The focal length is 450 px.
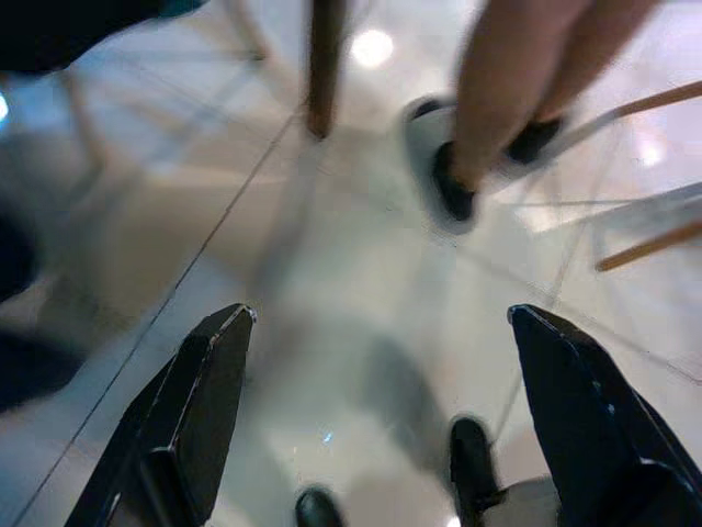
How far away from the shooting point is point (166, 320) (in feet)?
2.459

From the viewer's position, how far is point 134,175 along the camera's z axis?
0.819 metres

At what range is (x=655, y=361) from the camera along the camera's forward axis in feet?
2.674

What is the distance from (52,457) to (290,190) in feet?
1.814

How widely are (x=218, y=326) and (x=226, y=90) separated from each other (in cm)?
86.7

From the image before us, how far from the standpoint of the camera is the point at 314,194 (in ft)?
2.710

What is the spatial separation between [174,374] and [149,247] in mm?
789

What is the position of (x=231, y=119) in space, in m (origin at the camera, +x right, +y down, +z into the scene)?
(-0.229, -0.265, 0.847)

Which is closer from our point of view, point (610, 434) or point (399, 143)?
point (610, 434)

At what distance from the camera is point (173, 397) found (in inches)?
2.88

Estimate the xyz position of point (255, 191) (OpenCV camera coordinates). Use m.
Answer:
(-0.178, -0.123, 0.817)

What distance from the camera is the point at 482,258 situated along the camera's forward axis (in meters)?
0.821

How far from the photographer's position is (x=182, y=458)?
0.225 ft

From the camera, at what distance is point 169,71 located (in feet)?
2.799

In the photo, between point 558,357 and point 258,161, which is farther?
point 258,161

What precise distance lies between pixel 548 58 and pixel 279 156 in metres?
0.500

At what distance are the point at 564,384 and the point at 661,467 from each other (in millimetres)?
23

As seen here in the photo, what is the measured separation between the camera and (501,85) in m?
0.511

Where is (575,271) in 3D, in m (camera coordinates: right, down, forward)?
(0.418, 0.023, 0.840)

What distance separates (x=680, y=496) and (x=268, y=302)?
737 mm

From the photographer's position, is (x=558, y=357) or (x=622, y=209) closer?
(x=558, y=357)
